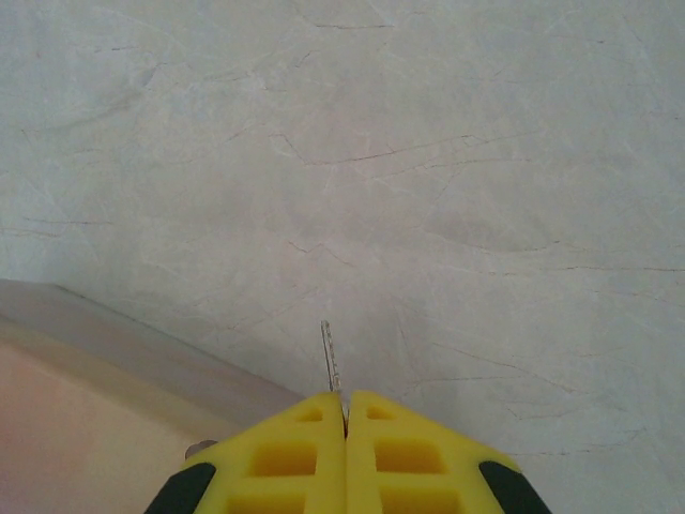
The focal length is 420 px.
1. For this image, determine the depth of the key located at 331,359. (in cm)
17.4 centimetres
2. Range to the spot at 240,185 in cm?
19.2 centimetres
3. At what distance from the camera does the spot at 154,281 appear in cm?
19.0 centimetres
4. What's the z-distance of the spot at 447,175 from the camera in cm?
18.1 centimetres
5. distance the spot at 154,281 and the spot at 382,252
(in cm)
10.4 centimetres
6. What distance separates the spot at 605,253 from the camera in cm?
16.8 centimetres
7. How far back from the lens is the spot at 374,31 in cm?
19.6 centimetres
